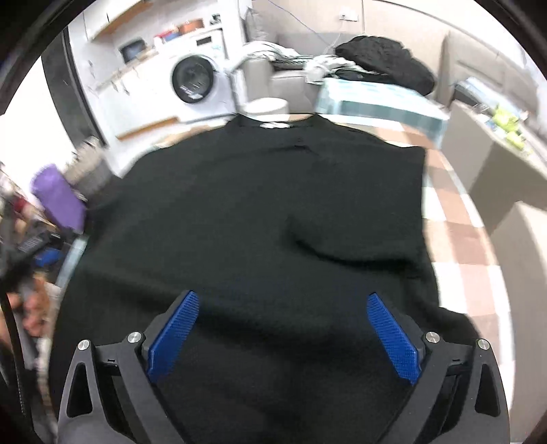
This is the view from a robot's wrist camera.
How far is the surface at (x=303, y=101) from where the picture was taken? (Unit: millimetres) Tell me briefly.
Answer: From the lens, the surface at (x=303, y=101) is about 1421mm away.
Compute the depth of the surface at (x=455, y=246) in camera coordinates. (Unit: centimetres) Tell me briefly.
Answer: Measured from the camera, the surface at (x=455, y=246) is 20cm away.
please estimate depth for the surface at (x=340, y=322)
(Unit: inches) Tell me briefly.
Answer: The distance between the lens and the surface at (x=340, y=322) is 6in.
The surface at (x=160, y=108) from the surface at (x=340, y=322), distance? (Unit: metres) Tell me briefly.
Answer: The surface at (x=160, y=108) and the surface at (x=340, y=322) sit about 2.72m from each other.
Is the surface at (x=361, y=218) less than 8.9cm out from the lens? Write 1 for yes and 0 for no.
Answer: 0
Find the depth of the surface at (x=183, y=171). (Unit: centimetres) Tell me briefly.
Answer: The surface at (x=183, y=171) has a depth from the camera of 31cm.
